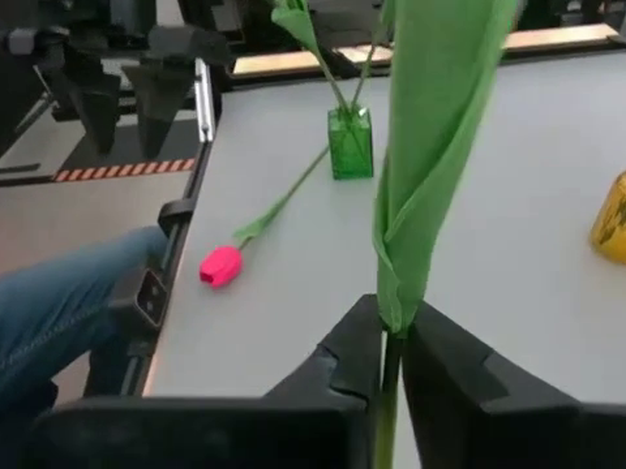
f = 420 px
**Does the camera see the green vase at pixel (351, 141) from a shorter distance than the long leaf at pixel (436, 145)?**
no

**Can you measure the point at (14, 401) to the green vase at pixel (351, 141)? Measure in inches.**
26.1 in

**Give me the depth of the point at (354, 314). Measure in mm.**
90 mm

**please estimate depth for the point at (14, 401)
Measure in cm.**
70.1 cm

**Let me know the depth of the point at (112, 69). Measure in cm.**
37.7 cm

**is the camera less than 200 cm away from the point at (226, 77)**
yes

